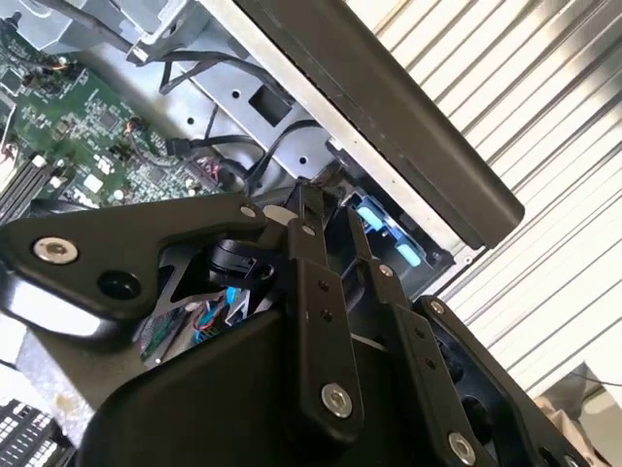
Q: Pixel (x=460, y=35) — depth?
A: ~0.331 m.
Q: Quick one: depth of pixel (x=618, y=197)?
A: ~0.375 m.
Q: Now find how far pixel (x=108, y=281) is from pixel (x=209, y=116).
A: ~0.299 m.
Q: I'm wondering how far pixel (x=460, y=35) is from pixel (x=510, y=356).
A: ~0.335 m.
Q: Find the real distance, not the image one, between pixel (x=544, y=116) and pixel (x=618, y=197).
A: ~0.115 m.
